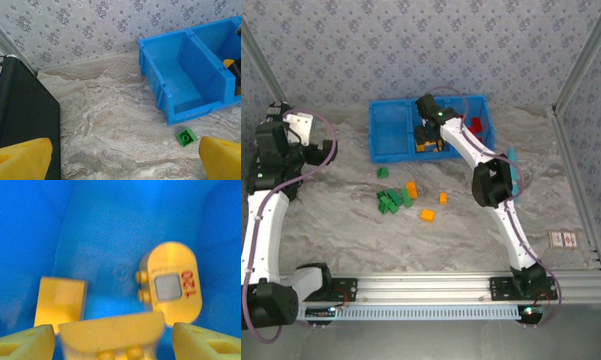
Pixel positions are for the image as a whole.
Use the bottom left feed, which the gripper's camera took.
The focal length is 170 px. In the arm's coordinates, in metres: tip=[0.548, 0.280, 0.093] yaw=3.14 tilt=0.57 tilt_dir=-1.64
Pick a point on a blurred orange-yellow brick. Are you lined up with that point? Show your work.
Blurred orange-yellow brick: pixel (111, 335)
Where the gripper would land: (113, 332)
Gap right in the image ≈ -0.002 m
Gap up in the image ≈ 0.003 m
Image right, in the arm's axes = (cos(yaw), sin(yaw)) = (cos(3.14), sin(3.14)) = (-1.000, 0.002)
Image up, in the arm's axes = (-sin(yaw), cos(yaw)) = (-0.002, -1.000)
Move = gap right × image right + gap up × image up = -0.002 × (-1.000, 0.002) + 0.003 × (-0.002, -1.000) = (0.002, -0.003) m
Target = tip + move = (0.548, 0.280) + (0.002, -0.003) = (0.550, 0.277) m
Length of the move = √(0.002² + (-0.003)²) = 0.004 m
Lined up (within 0.02 m)? 0.004 < 0.02, so yes
